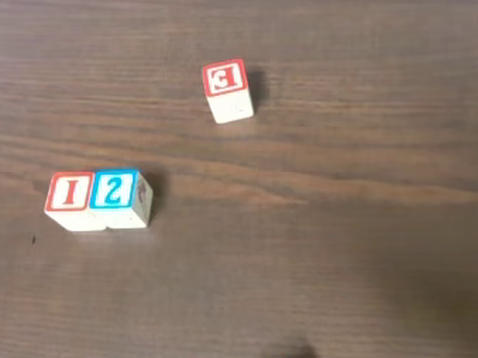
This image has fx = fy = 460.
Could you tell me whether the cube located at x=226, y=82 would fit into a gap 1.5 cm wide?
nope

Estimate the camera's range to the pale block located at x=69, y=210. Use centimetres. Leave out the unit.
29.7

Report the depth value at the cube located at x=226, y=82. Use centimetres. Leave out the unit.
32.5

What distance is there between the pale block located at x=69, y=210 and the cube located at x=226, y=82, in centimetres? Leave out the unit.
13.8

